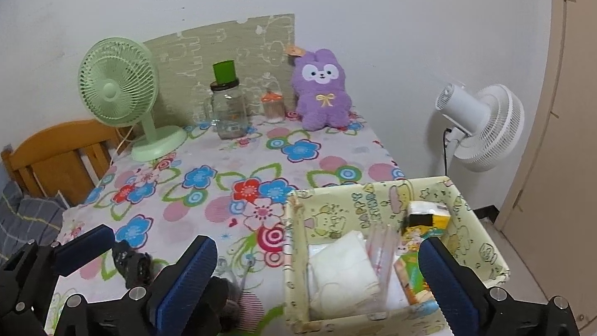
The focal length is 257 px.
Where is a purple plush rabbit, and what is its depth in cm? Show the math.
Position in the image: (322, 90)
Opposite edges: (295, 95), (344, 87)
Size in pixels = sqrt((344 - 295)**2 + (95 - 87)**2) = 50 px
Real size ~ 12.6 cm
Distance from the camera = focal length * real size / size in pixels = 257 * 12.6 / 50 = 64.8 cm
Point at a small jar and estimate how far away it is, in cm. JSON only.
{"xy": [272, 105], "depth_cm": 64.0}
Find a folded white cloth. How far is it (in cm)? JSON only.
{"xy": [344, 274], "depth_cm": 23.6}
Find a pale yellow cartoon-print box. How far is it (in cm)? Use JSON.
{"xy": [353, 330], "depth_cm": 15.5}
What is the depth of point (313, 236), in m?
0.309
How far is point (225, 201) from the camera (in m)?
0.416
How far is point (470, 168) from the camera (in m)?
0.675
